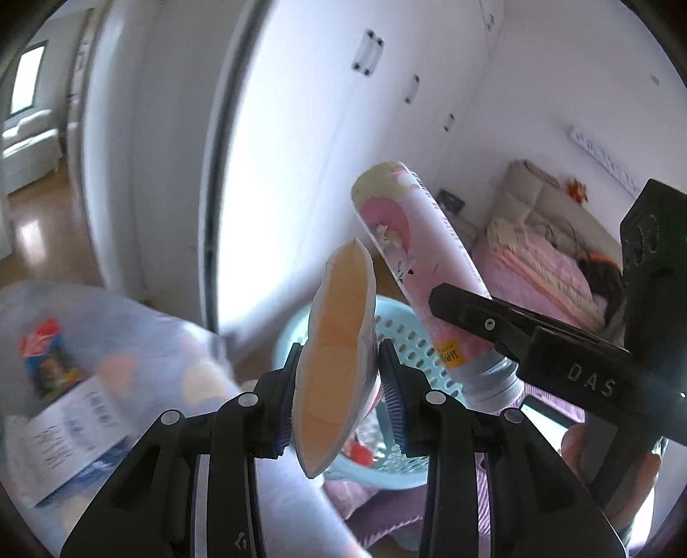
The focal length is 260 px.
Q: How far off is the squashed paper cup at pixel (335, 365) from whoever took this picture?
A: Approximately 9.0 centimetres.
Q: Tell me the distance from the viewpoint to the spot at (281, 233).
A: Approximately 70.2 centimetres.
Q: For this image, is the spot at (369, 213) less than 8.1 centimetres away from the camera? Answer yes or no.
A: No.
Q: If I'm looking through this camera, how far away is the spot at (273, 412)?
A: Approximately 7.0 centimetres.
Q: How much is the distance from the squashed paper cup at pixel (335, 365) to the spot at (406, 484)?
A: Approximately 18.3 centimetres.
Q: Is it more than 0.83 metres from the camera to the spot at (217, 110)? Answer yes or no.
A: No.
